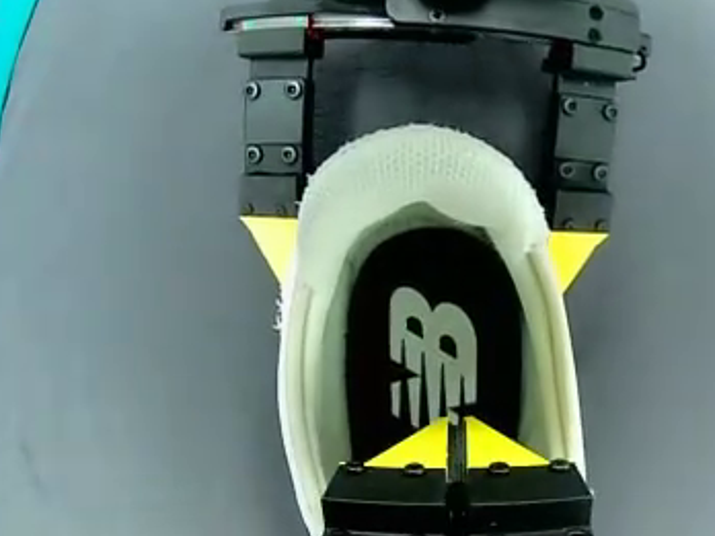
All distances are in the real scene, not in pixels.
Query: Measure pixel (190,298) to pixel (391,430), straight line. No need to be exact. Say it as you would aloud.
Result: Eleven centimetres.
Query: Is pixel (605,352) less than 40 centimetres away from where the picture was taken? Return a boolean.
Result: True
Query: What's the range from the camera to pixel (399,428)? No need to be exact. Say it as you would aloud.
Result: Fourteen centimetres.
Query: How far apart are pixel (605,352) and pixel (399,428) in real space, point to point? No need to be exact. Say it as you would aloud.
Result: Ten centimetres.
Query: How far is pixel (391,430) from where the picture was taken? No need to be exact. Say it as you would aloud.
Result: Fourteen centimetres.
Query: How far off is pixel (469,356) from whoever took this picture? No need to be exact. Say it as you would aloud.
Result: Fourteen centimetres.
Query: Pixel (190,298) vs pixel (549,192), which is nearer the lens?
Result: Pixel (549,192).
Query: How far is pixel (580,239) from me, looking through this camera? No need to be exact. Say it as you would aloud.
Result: Twelve centimetres.
